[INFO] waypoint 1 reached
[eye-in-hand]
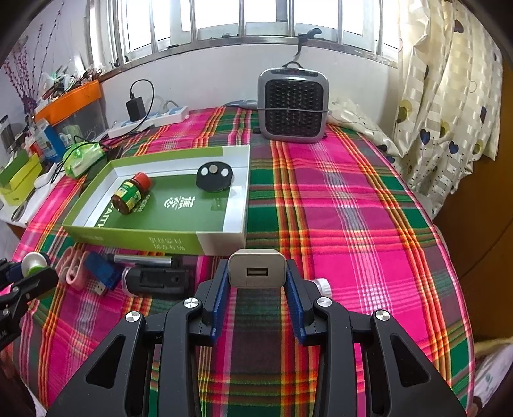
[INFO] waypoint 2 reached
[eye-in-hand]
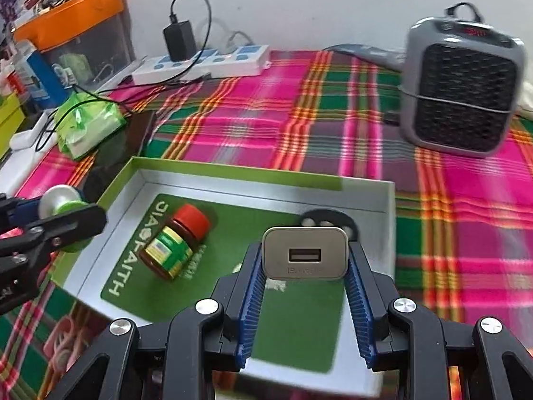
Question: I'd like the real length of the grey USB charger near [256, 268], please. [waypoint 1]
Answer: 3.3 cm.

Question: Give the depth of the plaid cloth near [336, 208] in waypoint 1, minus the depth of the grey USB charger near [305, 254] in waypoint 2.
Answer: 10.7 cm.

